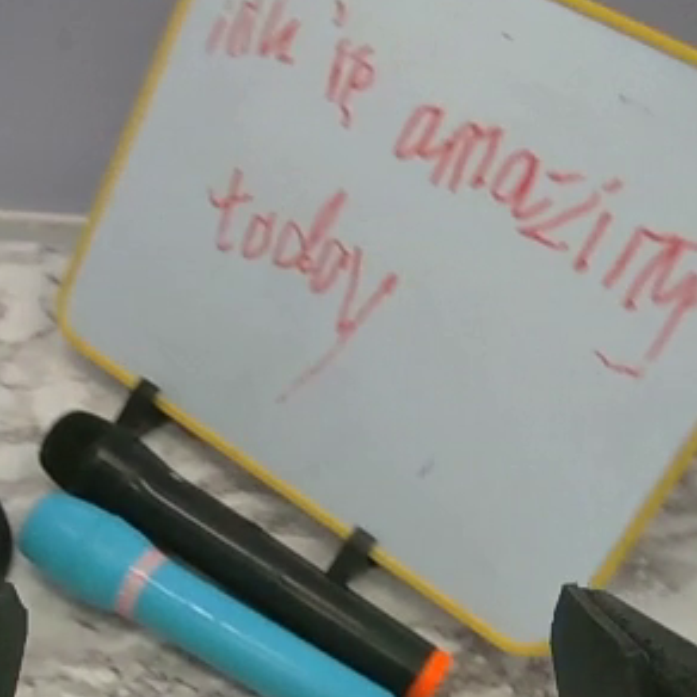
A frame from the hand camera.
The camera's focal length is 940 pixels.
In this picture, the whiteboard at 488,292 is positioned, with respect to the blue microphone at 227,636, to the right.
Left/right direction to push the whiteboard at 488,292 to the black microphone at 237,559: left.
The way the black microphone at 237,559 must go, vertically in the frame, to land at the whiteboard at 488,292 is up.
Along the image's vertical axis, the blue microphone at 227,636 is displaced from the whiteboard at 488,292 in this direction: down.
